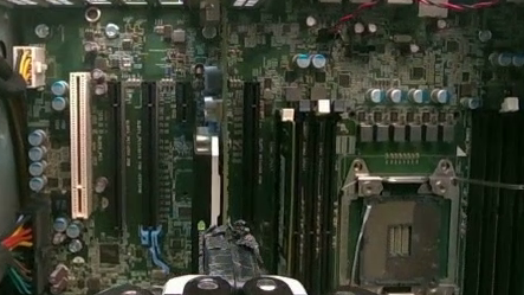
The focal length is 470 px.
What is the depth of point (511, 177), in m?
0.292
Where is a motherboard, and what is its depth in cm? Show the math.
Position in the image: (282, 117)
Endpoints: (29, 138), (472, 140)
Apparent span = √((472 − 29)² + (140 − 138)²) = 443 px
Physical span ≈ 27.3 cm
Distance = focal length × physical span ÷ apparent span = 470 × 27.3 ÷ 443 = 29.0 cm
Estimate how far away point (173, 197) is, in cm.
28.8
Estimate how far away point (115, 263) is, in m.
0.289
